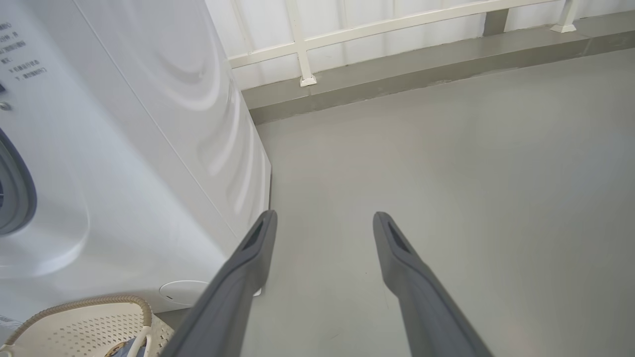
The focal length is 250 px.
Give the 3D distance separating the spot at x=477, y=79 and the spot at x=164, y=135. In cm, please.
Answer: 111.0
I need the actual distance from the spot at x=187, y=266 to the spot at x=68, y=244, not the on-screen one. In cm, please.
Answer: 16.7
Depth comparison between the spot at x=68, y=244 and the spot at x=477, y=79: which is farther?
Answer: spot at x=477, y=79
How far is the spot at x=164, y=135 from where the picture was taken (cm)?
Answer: 27.8
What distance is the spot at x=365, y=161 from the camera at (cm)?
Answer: 71.8
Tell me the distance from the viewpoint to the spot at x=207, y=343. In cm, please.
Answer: 5.3
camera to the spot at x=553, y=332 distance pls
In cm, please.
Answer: 33.0
